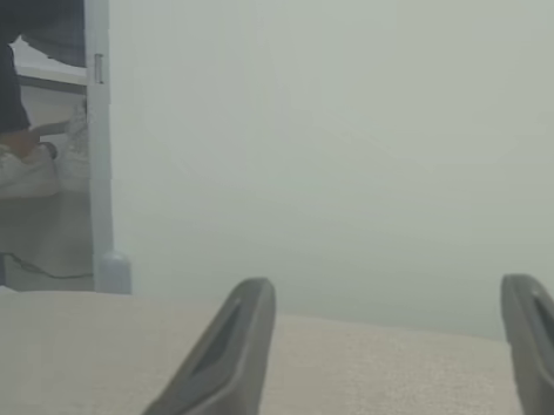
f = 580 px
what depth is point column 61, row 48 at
approximately 148.8 cm

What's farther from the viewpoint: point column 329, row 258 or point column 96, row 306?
point column 329, row 258

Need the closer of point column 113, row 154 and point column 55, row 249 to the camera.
point column 113, row 154

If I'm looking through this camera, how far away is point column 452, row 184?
approximately 72.0 cm

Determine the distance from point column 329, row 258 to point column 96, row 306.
approximately 36.5 cm

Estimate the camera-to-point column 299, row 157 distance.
approximately 75.1 cm

